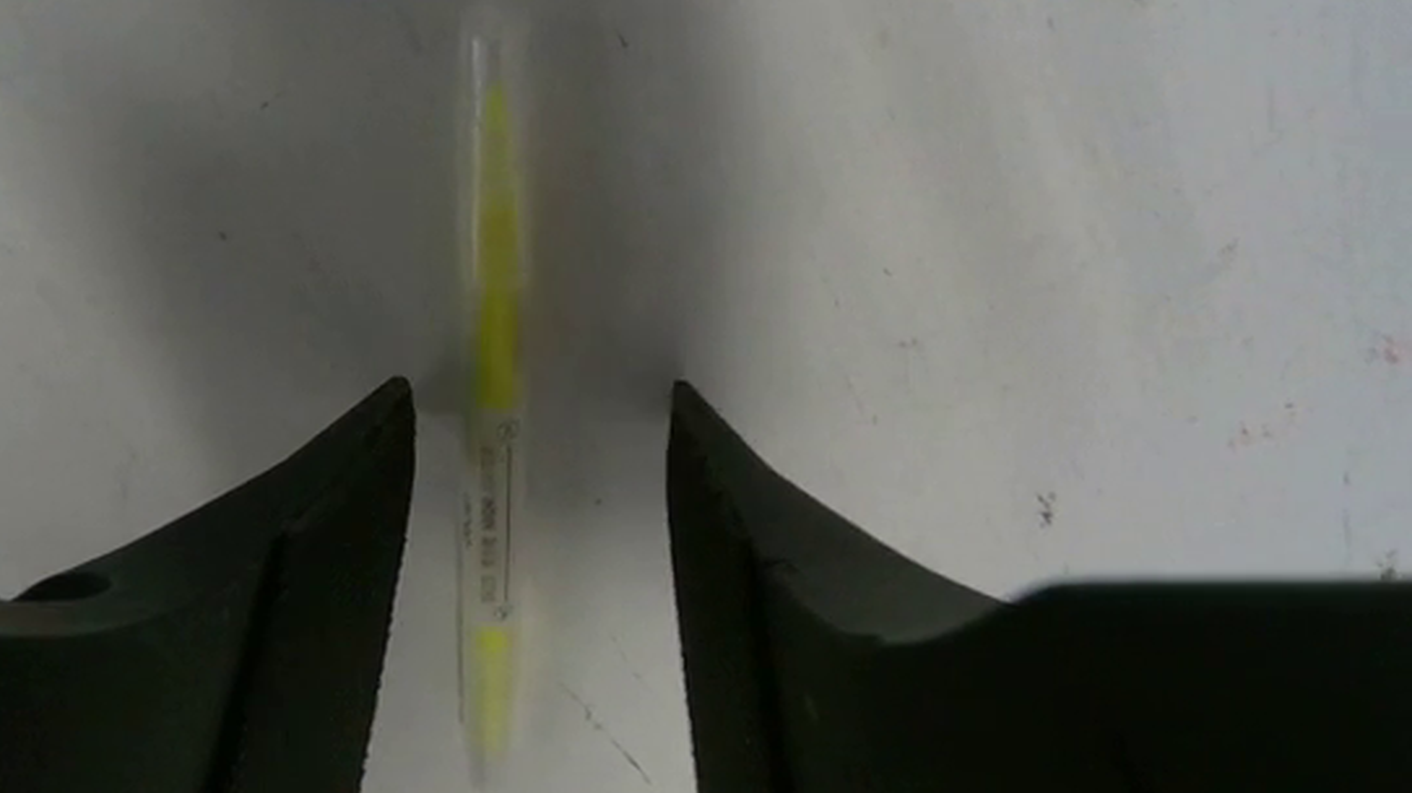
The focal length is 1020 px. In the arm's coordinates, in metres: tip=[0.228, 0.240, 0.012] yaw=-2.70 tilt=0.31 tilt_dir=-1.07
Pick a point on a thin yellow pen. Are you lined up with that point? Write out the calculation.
Thin yellow pen: at (492, 508)
Where the gripper would land: (537, 401)
Offset right in the image ≈ -0.008 m
Offset up in the image ≈ -0.023 m
Image right, in the arm's axes = (cos(yaw), sin(yaw)) = (cos(-2.70), sin(-2.70)) = (-0.904, -0.427)
Image up, in the arm's axes = (-sin(yaw), cos(yaw)) = (0.427, -0.904)
Move = offset right · image right + offset up · image up = -0.008 · (-0.904, -0.427) + (-0.023) · (0.427, -0.904) = (-0.003, 0.024) m
Target = tip + move = (0.228, 0.240) + (-0.003, 0.024) = (0.225, 0.264) m
Length of the move = √((-0.003)² + 0.024²) = 0.024 m
Lined up (within 0.02 m)? 0.024 ≥ 0.02, so no
